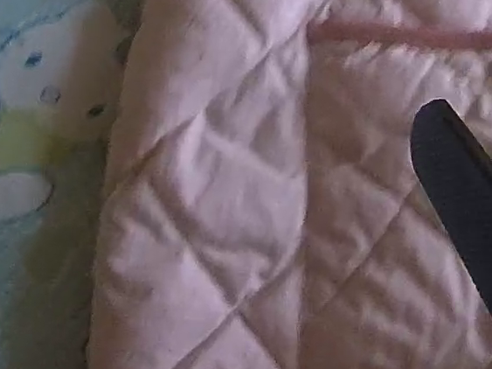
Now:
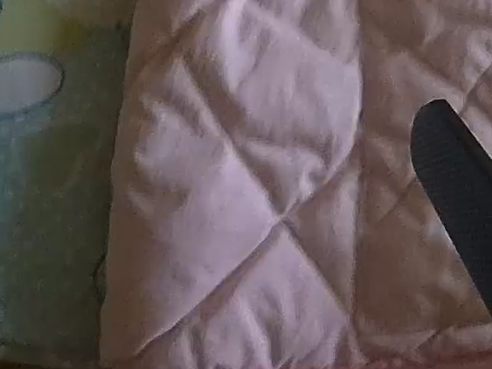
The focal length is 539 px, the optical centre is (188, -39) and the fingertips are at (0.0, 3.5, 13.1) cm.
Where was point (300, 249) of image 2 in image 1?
[250, 333]
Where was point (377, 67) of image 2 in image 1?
[321, 178]
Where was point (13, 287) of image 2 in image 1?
[16, 359]
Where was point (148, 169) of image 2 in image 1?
[120, 271]
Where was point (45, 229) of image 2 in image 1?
[41, 313]
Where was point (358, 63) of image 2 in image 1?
[304, 175]
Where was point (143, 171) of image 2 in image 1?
[116, 272]
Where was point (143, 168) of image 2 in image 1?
[116, 270]
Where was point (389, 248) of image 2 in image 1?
[329, 332]
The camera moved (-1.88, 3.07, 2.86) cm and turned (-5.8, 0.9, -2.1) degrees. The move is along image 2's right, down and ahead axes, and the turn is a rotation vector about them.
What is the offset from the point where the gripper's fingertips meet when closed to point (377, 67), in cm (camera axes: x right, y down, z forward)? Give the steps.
Same point in image 1: (321, 178)
Lens distortion: noticeable, but triangulation still works here
Without the rotation = (321, 178) rotated by (5.8, -0.9, 2.1) degrees = (301, 121)
Shift in x = 301 - 377 = -76 px
Pixels from centre = 301 - 188 = 113 px
Depth = (focal length * move right - pixels from centre * move ahead) / shift = (539 * (-1.88) - 113 * 2.86) / (-76) = (-1013.32 - 323.18) / (-76) = -1336.5 / (-76) = 17.6 cm
Right of the camera ~ 6.5 cm
Down from the camera ~ 3.7 cm
Offset = (right, down, depth) - fingertips = (6.5, 3.7, 17.6) - (0.0, 3.5, 13.1) = (6.5, 0.2, 4.5) cm
Is that point where the fingertips would close? no
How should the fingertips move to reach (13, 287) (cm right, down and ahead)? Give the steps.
Same point in image 1: (16, 359)
Lens distortion: too large to triangulate
Depth ~ 14.5 cm
Right of the camera ~ -5.7 cm
Down from the camera ~ 10.6 cm
Offset = (right, down, depth) - fingertips = (-5.7, 10.6, 14.5) - (0.0, 3.5, 13.1) = (-5.7, 7.1, 1.4) cm
Is that point where the fingertips would close? no
